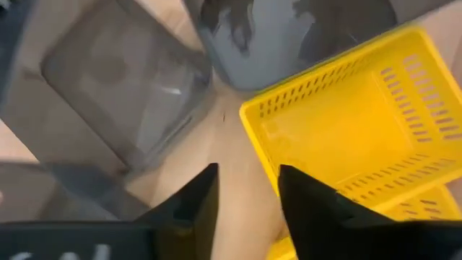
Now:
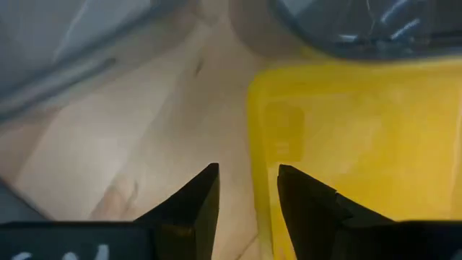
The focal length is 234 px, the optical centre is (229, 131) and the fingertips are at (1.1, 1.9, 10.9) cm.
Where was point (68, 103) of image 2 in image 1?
[169, 153]
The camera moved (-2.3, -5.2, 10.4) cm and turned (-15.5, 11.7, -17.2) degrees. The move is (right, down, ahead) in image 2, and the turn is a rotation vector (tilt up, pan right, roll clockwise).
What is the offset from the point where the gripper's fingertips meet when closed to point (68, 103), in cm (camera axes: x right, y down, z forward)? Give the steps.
Match in image 1: (169, 153)
Lens distortion: small
Without the rotation = (169, 153) rotated by (15.5, -11.7, 17.2) degrees = (119, 61)
Parallax in x = 119 − 68 = 51 px
Pixels from centre = 119 − 229 = -110 px
Depth = (focal length × move right − pixels from centre × move ahead) / parallax = (234 × (-2.3) − (-110) × 10.4) / 51 = (-538.2 − (-1144)) / 51 = 605.8 / 51 = 11.9 cm
Right of the camera = (x − centre x) × depth / focal length = (68 − 229) × 11.9 / 234 = -8.2 cm
Down from the camera = (y − centre y) × depth / focal length = (103 − 131) × 11.9 / 234 = -1.4 cm
Offset = (right, down, depth) − fingertips = (-8.2, -1.4, 11.9) − (1.1, 1.9, 10.9) = (-9.3, -3.3, 1.0) cm
Between the fingers? no
